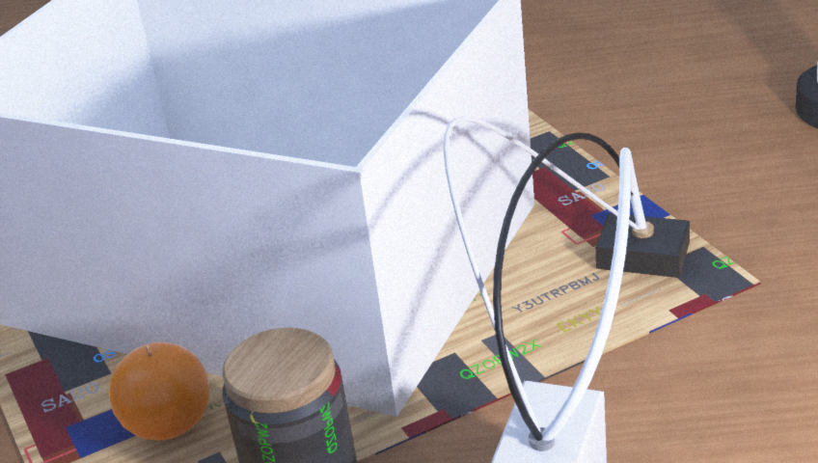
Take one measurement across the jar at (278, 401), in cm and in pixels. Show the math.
Actual span ≈ 8.0 cm
Edges: (227, 411), (344, 390)
Span in pixels = sqrt((344 - 227)^2 + (411 - 390)^2) = 119 px
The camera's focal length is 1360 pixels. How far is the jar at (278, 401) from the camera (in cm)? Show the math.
Depth = focal length * actual span / span in pixels = 1360 * 8.0 / 119 = 91.4 cm
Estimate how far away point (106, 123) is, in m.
1.30
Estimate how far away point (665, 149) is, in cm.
131.3
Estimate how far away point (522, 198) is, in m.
1.22
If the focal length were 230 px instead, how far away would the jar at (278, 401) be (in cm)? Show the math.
Depth = focal length * actual span / span in pixels = 230 * 8.0 / 119 = 15.5 cm
